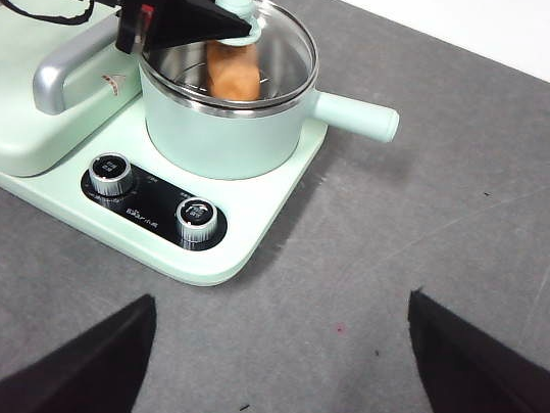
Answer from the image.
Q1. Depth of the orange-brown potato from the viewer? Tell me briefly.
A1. Estimated at 39.6 cm.

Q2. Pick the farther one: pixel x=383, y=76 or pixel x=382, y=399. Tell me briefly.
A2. Pixel x=383, y=76 lies farther out.

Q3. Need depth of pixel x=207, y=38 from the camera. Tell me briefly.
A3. About 36.4 cm from the camera.

